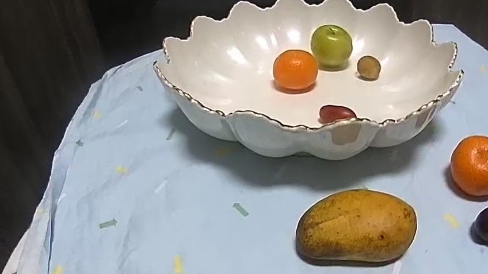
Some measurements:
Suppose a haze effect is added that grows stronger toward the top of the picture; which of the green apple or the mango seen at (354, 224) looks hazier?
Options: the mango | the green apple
the green apple
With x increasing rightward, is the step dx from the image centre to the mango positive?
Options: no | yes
yes
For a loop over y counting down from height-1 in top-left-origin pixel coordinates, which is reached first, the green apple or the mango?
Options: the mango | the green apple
the mango
